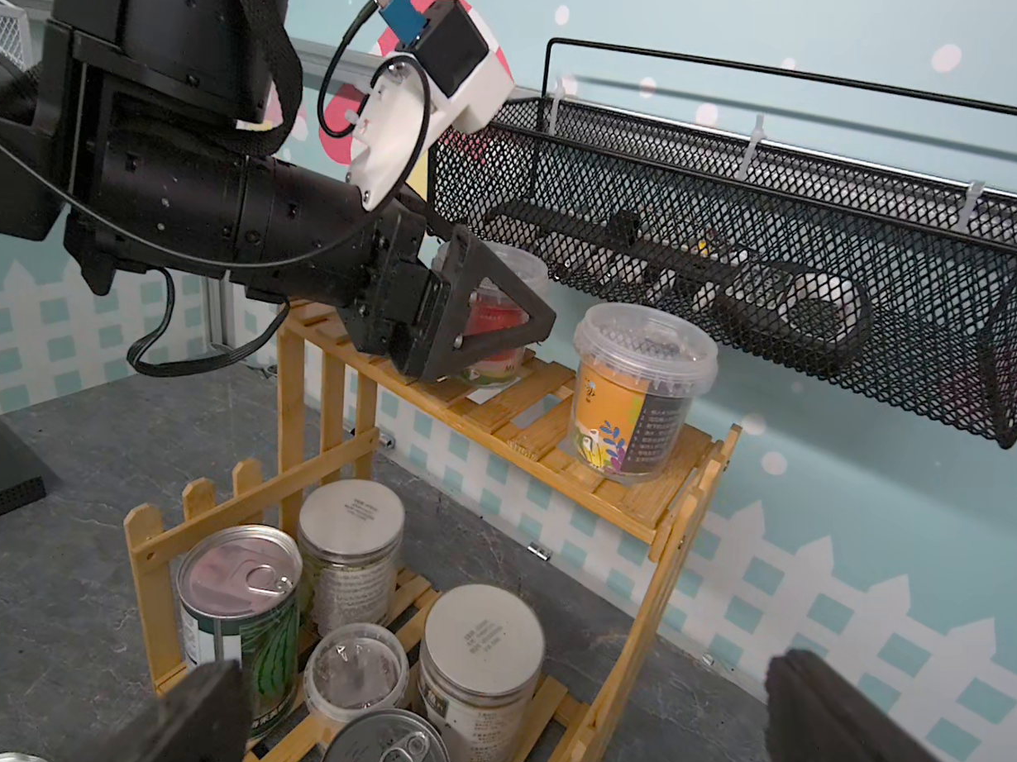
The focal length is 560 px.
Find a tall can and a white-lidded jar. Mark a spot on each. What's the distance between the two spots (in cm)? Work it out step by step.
Tall can: at (238, 575), depth ≈ 36.5 cm
White-lidded jar: at (480, 658), depth ≈ 36.9 cm
Gap across the image ≈ 16.8 cm
Depth gap = 36.9 - 36.5 = 0.4 cm
Total distance = √(gap across the image² + depth gap²) = √(16.8² + 0.4²) = 16.8 cm
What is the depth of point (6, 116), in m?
0.20
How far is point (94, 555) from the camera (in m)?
0.52
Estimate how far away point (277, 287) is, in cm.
26.2
